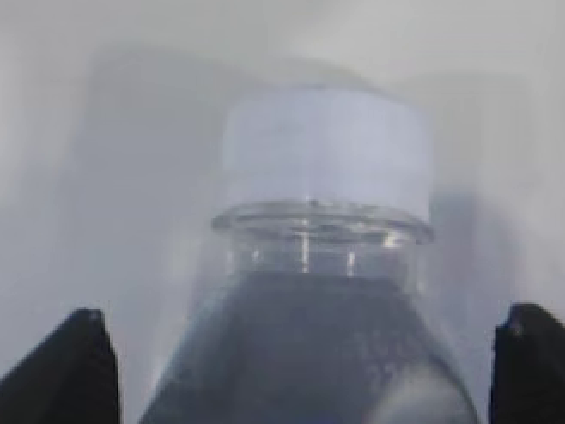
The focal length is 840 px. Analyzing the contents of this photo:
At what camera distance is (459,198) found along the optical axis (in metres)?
0.15

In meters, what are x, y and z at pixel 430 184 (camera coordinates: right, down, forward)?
(0.026, -0.005, 0.148)

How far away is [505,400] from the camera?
0.370 feet

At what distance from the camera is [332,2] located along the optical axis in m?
0.15

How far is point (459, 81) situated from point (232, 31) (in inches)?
1.68

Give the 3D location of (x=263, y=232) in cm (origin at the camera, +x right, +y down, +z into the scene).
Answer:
(-0.3, 0.3, 14.1)

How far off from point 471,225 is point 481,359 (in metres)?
0.02

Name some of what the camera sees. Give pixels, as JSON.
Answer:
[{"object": "water bottle", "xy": [313, 363]}]

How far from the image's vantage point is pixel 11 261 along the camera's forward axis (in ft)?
0.48

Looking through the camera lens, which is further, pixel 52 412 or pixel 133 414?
pixel 133 414

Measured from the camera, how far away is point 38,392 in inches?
3.75

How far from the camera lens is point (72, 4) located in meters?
0.15

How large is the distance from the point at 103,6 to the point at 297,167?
0.06 metres

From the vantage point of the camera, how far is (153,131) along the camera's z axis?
0.494ft

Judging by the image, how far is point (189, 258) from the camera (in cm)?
14.7

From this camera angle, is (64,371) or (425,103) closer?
(64,371)

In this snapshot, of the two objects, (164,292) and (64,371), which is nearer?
(64,371)
